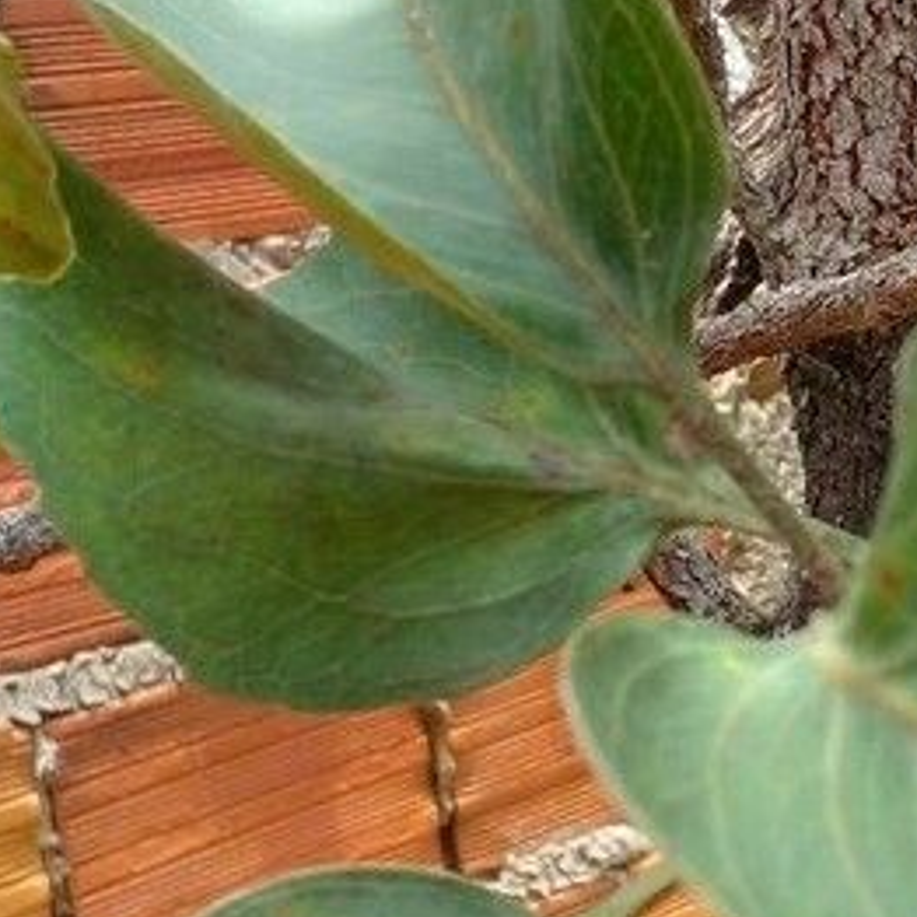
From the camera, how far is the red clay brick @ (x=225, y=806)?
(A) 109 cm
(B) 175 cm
B
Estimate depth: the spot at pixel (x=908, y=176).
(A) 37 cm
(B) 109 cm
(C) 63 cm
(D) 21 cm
B
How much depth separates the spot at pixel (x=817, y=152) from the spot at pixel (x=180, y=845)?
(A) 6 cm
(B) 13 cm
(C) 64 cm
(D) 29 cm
C
